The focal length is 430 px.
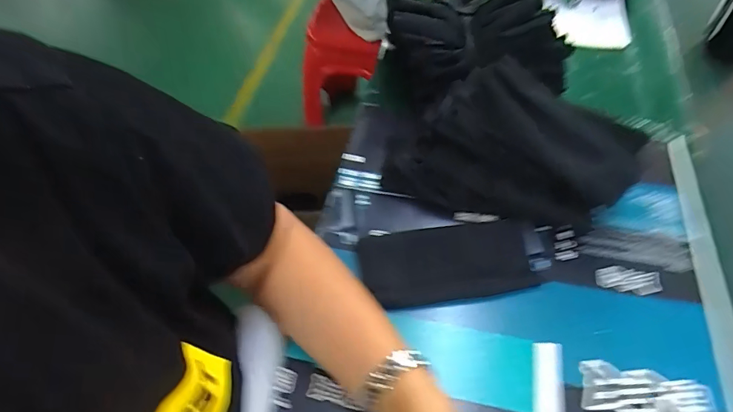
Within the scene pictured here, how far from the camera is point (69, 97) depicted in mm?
174

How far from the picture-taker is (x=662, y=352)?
0.367m

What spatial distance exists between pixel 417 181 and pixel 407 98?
3.79 inches

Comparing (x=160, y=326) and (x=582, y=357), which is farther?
(x=582, y=357)

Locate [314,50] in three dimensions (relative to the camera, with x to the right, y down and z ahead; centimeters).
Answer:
(-13.9, -41.2, 114.3)

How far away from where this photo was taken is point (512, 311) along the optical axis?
0.398 meters

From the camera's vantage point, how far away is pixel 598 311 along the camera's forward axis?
0.395 metres

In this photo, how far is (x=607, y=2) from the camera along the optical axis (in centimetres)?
62.6

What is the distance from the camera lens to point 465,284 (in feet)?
1.353

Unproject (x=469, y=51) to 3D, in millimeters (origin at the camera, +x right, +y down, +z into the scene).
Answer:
(112, -168, 467)

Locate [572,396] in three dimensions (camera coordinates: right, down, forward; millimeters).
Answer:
(171, 158, 358)

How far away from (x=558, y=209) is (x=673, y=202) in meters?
0.130

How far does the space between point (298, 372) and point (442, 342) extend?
12.9 centimetres

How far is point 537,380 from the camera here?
36.5cm

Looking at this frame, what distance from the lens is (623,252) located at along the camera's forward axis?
422 millimetres

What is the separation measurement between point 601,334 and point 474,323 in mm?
111

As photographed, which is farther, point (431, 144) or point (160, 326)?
point (431, 144)

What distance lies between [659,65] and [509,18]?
0.719ft

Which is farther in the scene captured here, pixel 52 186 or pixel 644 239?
pixel 644 239

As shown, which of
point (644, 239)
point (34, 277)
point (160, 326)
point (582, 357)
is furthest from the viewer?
point (644, 239)

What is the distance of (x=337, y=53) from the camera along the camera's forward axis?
108.9 cm

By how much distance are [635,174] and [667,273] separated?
0.103 metres

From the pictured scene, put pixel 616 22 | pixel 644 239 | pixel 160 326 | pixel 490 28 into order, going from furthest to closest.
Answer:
pixel 616 22
pixel 490 28
pixel 644 239
pixel 160 326
